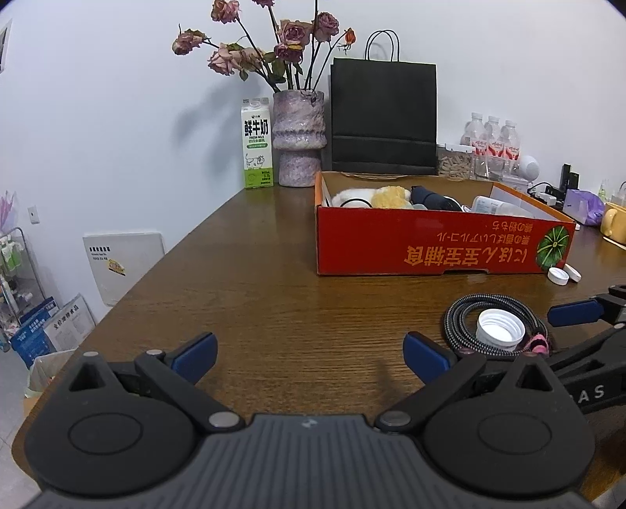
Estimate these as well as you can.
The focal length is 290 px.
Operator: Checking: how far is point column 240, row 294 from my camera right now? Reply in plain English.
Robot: The range from the camera to point column 240, row 294 is 0.271 meters.
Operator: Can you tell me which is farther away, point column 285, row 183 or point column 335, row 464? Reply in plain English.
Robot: Of point column 285, row 183 and point column 335, row 464, the one farther from the camera is point column 285, row 183.
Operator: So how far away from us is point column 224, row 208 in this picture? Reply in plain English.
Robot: From where the picture was taken, point column 224, row 208 is about 0.551 meters away.
